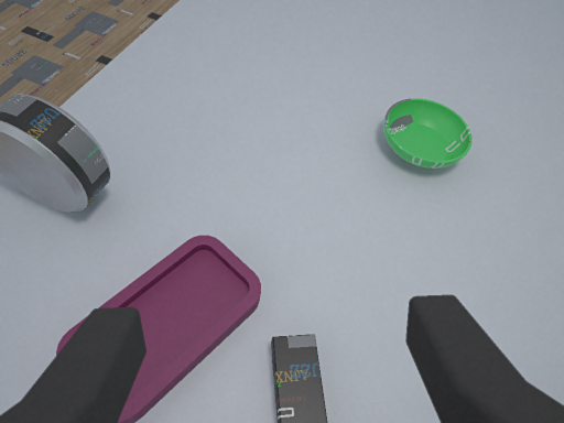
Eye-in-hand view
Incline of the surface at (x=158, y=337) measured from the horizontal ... 0°
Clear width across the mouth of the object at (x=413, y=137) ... 0.08 meters
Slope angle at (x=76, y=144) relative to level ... 50°
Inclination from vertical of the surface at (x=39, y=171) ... 0°
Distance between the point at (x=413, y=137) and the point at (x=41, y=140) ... 0.31 meters
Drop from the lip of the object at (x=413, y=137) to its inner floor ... 0.02 meters
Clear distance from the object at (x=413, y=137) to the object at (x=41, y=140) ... 0.23 meters
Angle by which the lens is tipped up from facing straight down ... 35°
